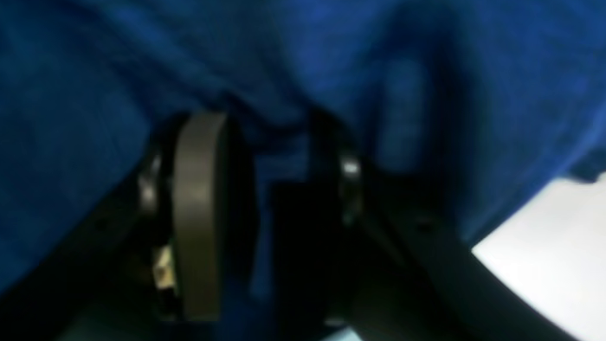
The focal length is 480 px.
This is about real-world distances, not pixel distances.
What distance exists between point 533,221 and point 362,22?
2.57 inches

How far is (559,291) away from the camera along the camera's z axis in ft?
0.41

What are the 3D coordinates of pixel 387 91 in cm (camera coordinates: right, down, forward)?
(1.9, -1.8, 11.2)

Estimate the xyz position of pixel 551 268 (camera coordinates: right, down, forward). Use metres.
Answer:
(0.063, 0.025, 0.126)

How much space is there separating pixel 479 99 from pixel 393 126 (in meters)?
0.02

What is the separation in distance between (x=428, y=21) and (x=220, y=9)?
0.156 feet

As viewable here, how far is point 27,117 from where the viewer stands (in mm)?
125

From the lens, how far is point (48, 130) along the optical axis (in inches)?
4.92

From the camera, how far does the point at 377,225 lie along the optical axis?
0.271 ft

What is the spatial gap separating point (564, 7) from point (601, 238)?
0.186ft

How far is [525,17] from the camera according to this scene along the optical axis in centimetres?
11.0

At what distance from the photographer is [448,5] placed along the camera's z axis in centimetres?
10.7

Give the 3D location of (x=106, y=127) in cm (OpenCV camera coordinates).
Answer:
(-5.3, -1.1, 12.4)

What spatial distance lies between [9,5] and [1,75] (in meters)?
0.02

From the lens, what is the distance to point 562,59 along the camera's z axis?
4.37 inches

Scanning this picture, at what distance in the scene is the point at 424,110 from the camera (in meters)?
0.11

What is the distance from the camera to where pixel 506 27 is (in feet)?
0.36

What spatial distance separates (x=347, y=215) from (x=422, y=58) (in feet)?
0.15
